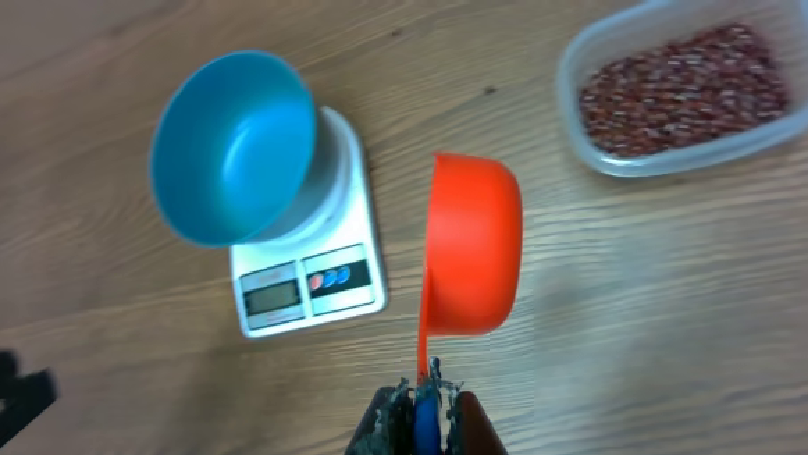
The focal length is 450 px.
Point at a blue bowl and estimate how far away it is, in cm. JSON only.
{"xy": [232, 148], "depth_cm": 44.2}
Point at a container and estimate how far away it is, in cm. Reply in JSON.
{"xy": [659, 21], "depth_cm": 31.8}
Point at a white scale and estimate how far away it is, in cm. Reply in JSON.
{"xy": [308, 276], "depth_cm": 42.2}
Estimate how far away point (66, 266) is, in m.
0.556
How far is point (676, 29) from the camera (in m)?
0.327
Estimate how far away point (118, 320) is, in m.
0.514
